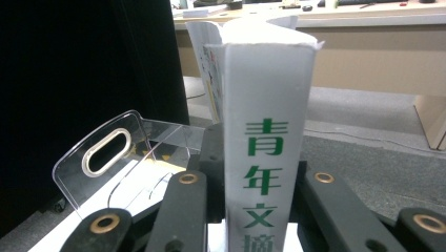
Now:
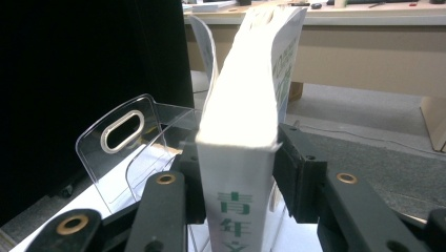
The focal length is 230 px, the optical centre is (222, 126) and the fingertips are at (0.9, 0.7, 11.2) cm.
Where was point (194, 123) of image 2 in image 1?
[185, 139]
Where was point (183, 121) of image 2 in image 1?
[174, 137]
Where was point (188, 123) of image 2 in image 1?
[180, 139]
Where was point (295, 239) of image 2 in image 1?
out of view
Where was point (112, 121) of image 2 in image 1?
[94, 142]
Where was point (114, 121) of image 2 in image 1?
[97, 141]
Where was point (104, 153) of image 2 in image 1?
[86, 177]
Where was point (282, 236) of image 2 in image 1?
out of view
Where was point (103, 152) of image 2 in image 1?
[85, 176]
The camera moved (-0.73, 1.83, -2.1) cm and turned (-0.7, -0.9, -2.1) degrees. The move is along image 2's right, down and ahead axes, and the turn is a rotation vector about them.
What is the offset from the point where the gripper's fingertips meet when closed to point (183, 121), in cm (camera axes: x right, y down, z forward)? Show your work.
In image 1: (174, 137)
Lens distortion: small, but the shift is too small to rely on once the turn is undone
Depth ~ 36.0 cm
Right of the camera = (x - centre x) * depth / focal length = (183 - 222) * 36.0 / 230 = -6.1 cm
Down from the camera = (y - centre y) * depth / focal length = (121 - 126) * 36.0 / 230 = -0.8 cm
From the fingertips = (right, down, depth) - fingertips = (-6.1, -0.8, 36.0) - (0.9, 0.7, 11.2) = (-7.0, -1.5, 24.8) cm
Between the fingers? no
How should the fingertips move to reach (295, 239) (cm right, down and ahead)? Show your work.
In image 1: out of view, so can't triangulate
Depth ~ 28.8 cm
Right of the camera ~ 9.2 cm
Down from the camera ~ 14.4 cm
From the fingertips = (right, down, depth) - fingertips = (9.2, 14.4, 28.8) - (0.9, 0.7, 11.2) = (8.3, 13.7, 17.6) cm
Between the fingers? no
